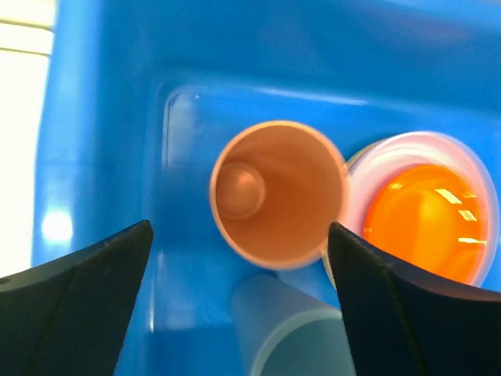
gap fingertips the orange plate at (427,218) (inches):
10.5
